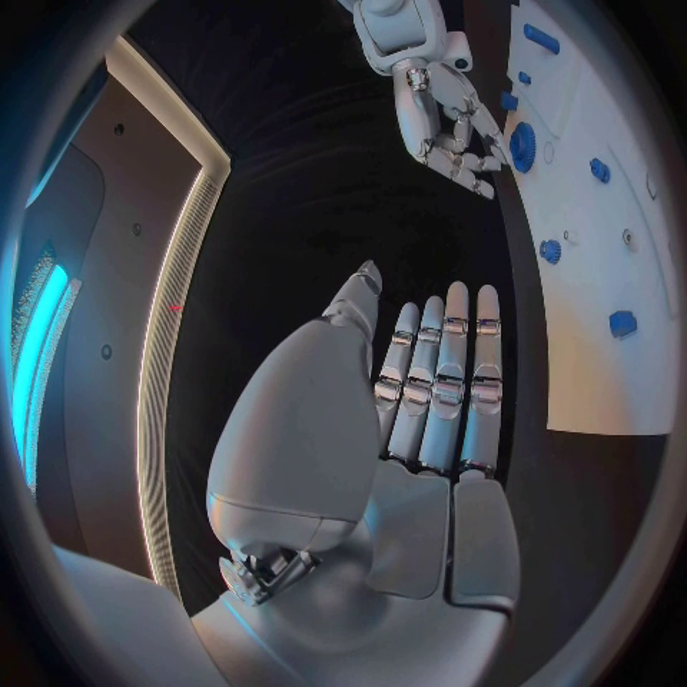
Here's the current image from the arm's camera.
(1) I'm trying to figure out if the surface at (219, 288) or the surface at (358, 221) is closer to the camera. Which?
Solution: the surface at (358, 221)
(2) Is the surface at (483, 261) at a shallower depth than the surface at (301, 304)?
Solution: yep
(3) Depth to the surface at (294, 261), please. Use inches. Round it.
Solution: approx. 30 inches
(4) Tell me the distance from the camera to the surface at (364, 128). Use inches. Round it.
Solution: approx. 30 inches
(5) Camera-to-surface at (357, 179) range, in inches? Round it.
Solution: approx. 29 inches
